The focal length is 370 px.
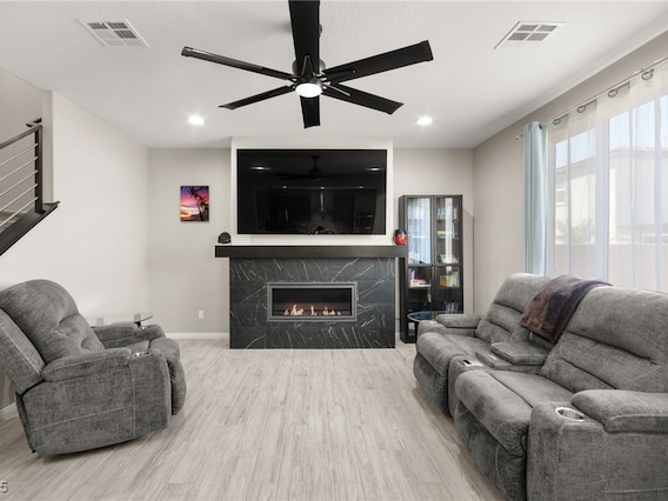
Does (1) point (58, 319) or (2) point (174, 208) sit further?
(2) point (174, 208)

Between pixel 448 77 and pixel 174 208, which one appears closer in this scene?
pixel 448 77

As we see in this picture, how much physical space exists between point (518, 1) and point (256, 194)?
3.32 meters

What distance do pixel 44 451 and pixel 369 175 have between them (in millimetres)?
4063

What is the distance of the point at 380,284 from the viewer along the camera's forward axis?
478cm

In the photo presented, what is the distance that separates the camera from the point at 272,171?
4679 mm

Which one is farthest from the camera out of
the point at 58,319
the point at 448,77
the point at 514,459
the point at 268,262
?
the point at 268,262

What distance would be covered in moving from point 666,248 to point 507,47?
166cm

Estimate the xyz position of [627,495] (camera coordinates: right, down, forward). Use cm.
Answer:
(125, 105, 164)

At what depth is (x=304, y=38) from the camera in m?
1.88

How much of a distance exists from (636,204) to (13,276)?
457 centimetres

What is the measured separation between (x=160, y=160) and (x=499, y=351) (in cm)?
480

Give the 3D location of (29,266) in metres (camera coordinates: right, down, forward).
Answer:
(-2.51, 0.13, 2.93)

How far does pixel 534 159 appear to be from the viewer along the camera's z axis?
359cm

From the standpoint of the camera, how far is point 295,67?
2.14 meters

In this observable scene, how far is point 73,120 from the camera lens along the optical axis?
346cm

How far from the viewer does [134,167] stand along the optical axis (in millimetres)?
4678

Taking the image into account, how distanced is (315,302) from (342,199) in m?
1.41

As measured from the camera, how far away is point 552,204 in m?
3.55

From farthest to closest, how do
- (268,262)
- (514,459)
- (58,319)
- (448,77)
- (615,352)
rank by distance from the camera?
(268,262) → (448,77) → (58,319) → (615,352) → (514,459)

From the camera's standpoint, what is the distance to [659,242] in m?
2.41

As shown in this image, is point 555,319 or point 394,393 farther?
point 394,393

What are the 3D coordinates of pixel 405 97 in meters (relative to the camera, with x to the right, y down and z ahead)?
(0.66, -1.44, 3.49)
